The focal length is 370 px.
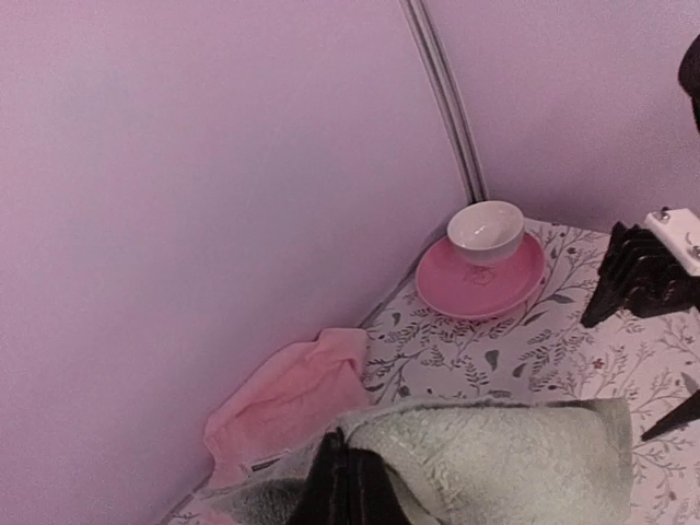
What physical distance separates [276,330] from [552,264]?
40.9 cm

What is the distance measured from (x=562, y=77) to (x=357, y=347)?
49.3 cm

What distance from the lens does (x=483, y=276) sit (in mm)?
530

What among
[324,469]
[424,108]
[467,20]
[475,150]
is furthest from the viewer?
[475,150]

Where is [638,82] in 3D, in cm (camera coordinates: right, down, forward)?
(38.2, -22.9, 34.8)

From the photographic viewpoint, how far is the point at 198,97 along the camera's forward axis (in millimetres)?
360

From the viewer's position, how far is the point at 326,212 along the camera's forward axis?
501mm

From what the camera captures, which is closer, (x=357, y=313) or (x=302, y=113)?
(x=302, y=113)

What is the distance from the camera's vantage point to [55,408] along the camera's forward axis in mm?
313

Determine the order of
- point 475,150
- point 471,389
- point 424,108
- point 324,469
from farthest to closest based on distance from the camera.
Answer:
point 475,150
point 424,108
point 471,389
point 324,469

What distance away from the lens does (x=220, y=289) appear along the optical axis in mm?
427

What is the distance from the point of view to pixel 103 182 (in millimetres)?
317

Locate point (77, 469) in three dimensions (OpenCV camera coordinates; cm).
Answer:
(-34.2, 26.9, 33.3)

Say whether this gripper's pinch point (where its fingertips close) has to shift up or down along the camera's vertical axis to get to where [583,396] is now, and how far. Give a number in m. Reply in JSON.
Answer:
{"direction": "down", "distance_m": 0.101}

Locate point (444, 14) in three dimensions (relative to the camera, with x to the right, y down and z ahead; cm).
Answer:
(15.5, -38.6, 49.5)

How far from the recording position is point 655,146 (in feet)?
1.250

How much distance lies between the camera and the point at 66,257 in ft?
1.004

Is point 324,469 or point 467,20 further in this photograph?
point 467,20

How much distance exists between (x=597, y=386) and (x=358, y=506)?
39.8 cm

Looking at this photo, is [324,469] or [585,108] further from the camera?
[585,108]

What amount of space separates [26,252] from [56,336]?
9.6cm

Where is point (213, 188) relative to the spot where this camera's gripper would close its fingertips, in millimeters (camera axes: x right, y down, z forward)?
(-150, -129, 304)

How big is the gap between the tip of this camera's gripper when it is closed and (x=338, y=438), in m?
0.011

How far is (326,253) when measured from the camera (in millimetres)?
517

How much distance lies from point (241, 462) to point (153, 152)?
0.393 meters

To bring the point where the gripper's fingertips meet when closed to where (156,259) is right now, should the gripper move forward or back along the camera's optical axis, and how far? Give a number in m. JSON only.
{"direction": "forward", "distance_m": 0.278}

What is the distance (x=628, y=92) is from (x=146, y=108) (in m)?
0.591
